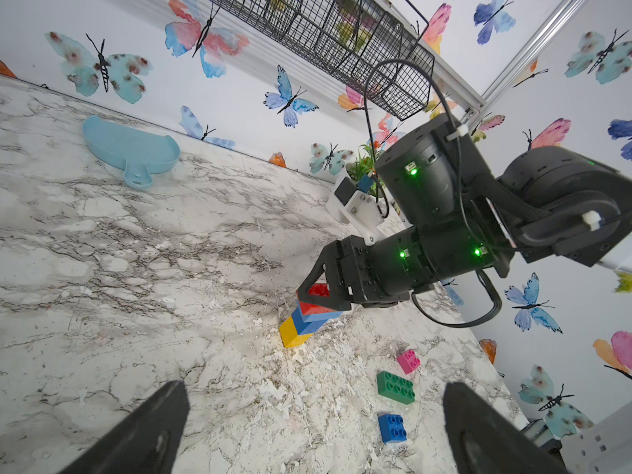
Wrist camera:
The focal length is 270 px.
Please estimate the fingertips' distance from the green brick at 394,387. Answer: Close to 41.1 cm.
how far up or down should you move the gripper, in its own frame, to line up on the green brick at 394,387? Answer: The up/down offset of the green brick at 394,387 from the tool axis, in gripper coordinates, is 31.3 cm down.
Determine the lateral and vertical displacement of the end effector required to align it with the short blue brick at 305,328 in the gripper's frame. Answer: Go 0.9 cm to the left and 16.8 cm down.
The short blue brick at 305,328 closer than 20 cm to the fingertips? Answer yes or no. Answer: No
